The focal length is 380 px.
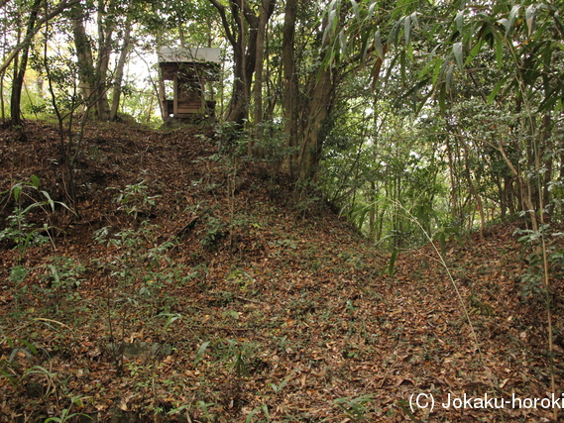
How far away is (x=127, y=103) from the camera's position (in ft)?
51.8

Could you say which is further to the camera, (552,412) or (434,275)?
(434,275)

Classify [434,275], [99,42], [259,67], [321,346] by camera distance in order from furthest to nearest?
[259,67] → [99,42] → [434,275] → [321,346]

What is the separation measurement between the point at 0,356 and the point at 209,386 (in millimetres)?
1759

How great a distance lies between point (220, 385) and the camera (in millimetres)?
3063

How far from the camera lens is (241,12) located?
22.7 ft

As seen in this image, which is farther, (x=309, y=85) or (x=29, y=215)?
(x=309, y=85)

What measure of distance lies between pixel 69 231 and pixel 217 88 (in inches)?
232

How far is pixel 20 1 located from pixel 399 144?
6.61 m

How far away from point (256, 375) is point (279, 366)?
249 millimetres

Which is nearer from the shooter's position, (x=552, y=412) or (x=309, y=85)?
(x=552, y=412)

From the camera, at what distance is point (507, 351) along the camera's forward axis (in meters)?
3.33

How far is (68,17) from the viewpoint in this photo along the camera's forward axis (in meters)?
5.88

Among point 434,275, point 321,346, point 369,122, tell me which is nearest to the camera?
point 321,346

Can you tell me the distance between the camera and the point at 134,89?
6727 millimetres

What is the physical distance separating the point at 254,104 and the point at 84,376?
5504mm

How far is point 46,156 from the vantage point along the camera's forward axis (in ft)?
22.7

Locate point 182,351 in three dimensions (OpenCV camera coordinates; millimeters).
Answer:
(-930, 1310, 3550)

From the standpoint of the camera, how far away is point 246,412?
2.83 m

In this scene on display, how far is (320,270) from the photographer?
5.35 meters

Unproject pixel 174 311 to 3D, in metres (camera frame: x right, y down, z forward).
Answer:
(-1.20, 1.12, 4.24)

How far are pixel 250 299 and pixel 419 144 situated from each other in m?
4.84

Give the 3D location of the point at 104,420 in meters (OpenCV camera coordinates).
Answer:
(-1.29, 1.52, 2.74)
